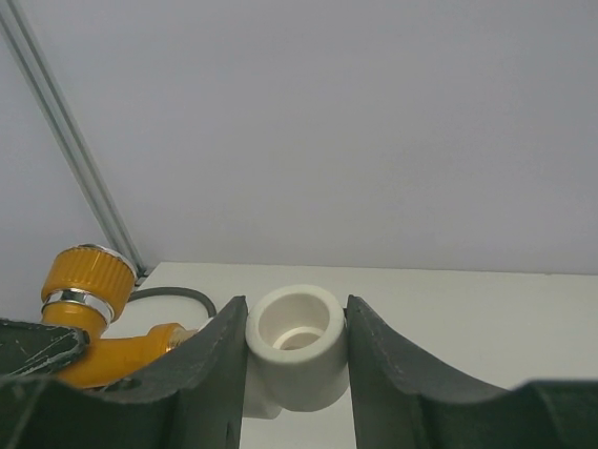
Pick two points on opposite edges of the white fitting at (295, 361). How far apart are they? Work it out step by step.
Physical size ≈ 4.2 cm
Edges: (295, 285), (295, 410)
Apparent size = 410 - 285 = 125 px
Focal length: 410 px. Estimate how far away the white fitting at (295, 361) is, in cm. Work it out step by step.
Depth = focal length · physical size / apparent size = 410 · 4.2 / 125 = 13.8 cm
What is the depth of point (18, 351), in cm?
16.4
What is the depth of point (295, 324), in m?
0.145
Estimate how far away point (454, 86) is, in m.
0.493
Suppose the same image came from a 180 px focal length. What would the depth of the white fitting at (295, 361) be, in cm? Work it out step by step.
Depth = focal length · physical size / apparent size = 180 · 4.2 / 125 = 6.0 cm
